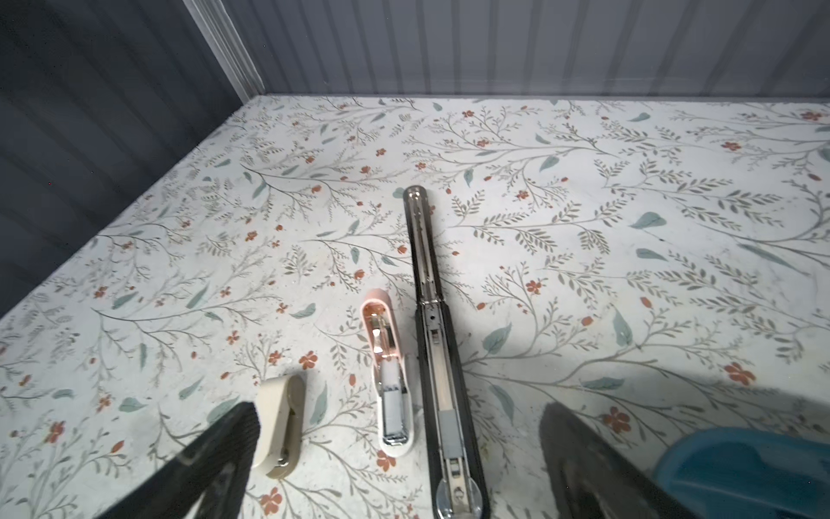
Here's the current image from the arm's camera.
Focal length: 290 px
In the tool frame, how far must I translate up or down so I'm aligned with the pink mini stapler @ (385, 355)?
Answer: down by 84mm
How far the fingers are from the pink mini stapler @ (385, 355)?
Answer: 138mm
